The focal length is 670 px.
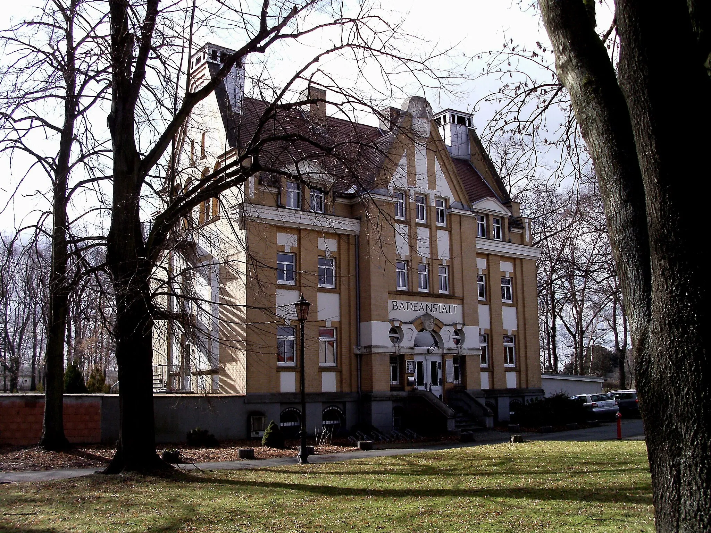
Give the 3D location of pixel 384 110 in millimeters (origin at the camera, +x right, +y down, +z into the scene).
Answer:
(666, -3631, 15641)

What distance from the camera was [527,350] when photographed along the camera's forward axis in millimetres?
38625

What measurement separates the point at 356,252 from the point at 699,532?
27.2 meters

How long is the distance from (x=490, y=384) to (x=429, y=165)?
12.3m

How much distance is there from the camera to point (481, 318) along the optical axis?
36.9m

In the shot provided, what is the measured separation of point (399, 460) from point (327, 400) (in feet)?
40.6

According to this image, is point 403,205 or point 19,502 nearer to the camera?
point 19,502

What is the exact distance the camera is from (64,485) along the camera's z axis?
13.2 m

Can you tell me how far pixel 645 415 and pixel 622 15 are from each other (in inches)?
137

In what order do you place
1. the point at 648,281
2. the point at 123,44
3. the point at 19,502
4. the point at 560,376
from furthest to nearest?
the point at 560,376 → the point at 123,44 → the point at 19,502 → the point at 648,281

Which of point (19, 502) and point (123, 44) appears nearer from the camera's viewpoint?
point (19, 502)

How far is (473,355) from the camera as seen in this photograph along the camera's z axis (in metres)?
35.0

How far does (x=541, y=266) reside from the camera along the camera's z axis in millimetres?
51188

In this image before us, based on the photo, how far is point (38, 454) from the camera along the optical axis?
2025 cm

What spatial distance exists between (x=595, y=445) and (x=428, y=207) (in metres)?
17.4

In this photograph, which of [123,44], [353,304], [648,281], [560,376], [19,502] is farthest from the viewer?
[560,376]

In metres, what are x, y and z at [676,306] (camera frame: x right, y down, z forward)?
(2.60, 0.33, 5.45)

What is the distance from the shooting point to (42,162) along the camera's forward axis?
2000cm

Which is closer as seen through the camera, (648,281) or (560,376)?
(648,281)

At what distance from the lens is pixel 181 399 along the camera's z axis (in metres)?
25.8

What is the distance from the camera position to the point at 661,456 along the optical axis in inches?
217

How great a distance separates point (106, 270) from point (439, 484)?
8390 mm

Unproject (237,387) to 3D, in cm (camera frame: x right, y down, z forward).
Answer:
(-501, 511, 2847)
